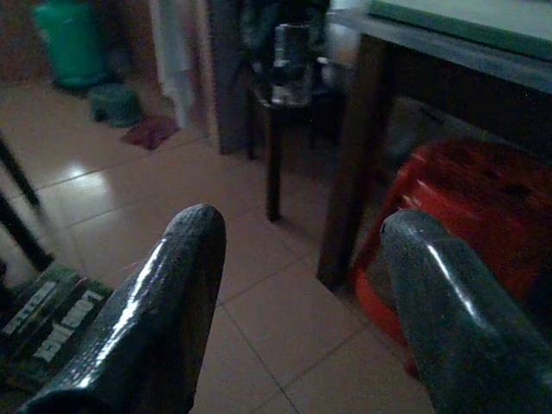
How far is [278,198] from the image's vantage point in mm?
1071

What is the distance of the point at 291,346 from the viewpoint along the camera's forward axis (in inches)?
32.92

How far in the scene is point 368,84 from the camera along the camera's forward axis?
0.558 meters

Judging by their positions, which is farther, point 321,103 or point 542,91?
point 321,103

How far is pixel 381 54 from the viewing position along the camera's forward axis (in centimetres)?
51.2

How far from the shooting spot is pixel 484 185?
1.986 feet

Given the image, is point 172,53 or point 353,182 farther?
point 172,53

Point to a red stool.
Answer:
(484, 207)

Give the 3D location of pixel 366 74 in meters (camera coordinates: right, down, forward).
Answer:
(0.145, -0.206, 0.552)

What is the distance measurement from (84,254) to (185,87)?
2.360 ft

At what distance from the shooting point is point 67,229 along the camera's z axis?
3.422ft

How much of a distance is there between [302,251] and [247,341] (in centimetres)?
30.8

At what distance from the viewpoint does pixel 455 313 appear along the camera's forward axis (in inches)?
2.50

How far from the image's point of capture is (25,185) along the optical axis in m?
1.079

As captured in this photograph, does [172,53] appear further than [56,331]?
Yes

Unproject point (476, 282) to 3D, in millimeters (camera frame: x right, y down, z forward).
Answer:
(38, 15, 65)

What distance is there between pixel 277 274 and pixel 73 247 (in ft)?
1.935

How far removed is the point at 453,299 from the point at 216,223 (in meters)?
0.056
